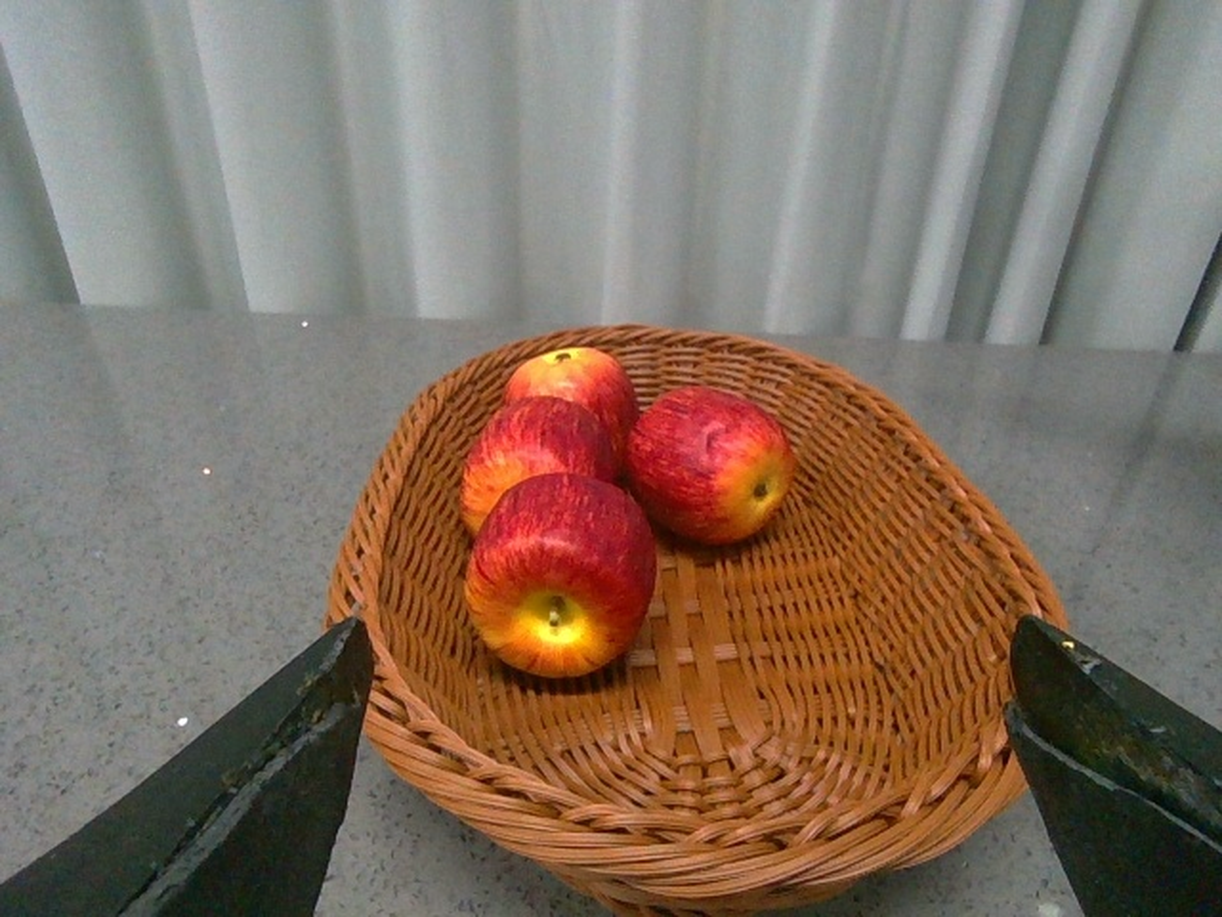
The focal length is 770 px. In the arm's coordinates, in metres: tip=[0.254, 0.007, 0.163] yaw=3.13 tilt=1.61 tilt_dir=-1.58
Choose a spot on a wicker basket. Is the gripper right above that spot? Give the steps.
Wicker basket: at (858, 767)
Where the gripper would land: below the picture
Offset right in the picture: about 0.077 m
Offset up in the picture: about 0.093 m
Picture right, in the arm's axes = (cos(yaw), sin(yaw)) = (cos(3.13), sin(3.13)) = (-1.000, 0.012)
Picture up, in the arm's axes = (-sin(yaw), cos(yaw)) = (-0.012, -1.000)
Move = offset right * picture right + offset up * picture up = 0.077 * (-1.000, 0.012) + 0.093 * (-0.012, -1.000) = (-0.078, -0.092) m
Goal = tip + move = (0.254, 0.007) + (-0.078, -0.092) = (0.176, -0.085) m
Distance to move = sqrt((-0.078)^2 + (-0.092)^2) = 0.121 m
Lined up (within 0.02 m)? 0.121 >= 0.02, so no
